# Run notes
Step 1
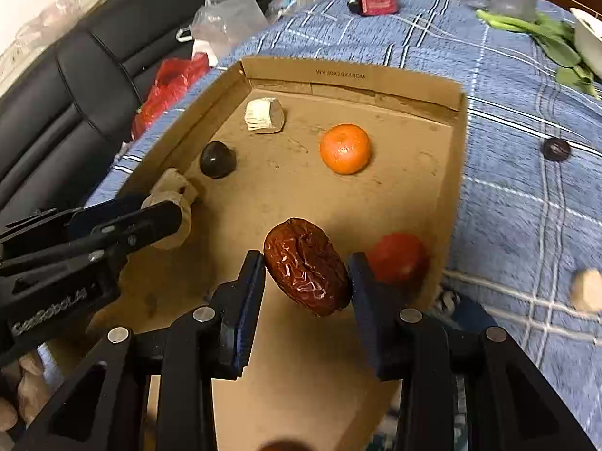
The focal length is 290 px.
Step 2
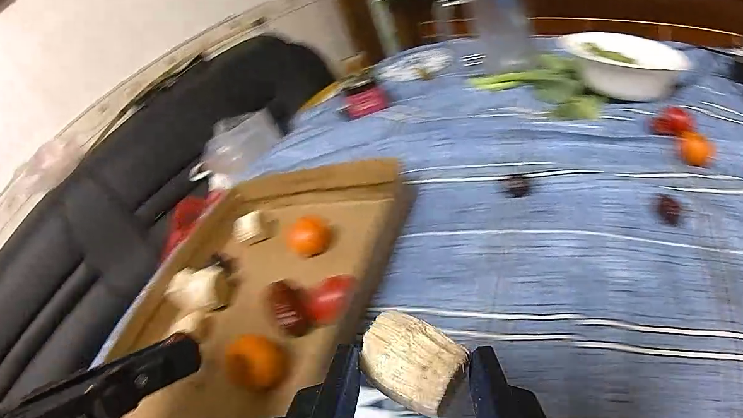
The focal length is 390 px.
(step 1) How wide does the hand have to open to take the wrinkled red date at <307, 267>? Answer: 1.1 in
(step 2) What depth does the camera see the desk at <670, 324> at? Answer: 7.2 in
